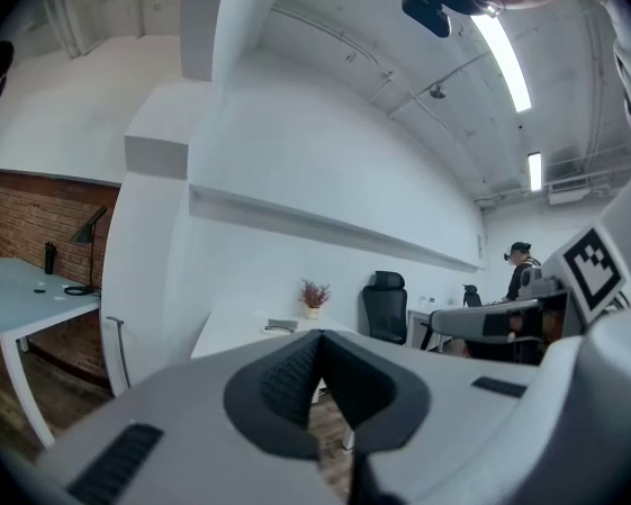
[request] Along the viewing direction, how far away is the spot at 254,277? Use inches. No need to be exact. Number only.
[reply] 43
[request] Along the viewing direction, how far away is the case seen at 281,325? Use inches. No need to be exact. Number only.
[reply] 33
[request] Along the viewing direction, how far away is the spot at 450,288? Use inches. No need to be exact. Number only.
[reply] 90
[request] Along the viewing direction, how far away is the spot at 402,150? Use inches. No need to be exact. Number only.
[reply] 68
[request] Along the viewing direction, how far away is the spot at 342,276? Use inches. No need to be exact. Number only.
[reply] 55
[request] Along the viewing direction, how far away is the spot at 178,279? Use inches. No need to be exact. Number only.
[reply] 34
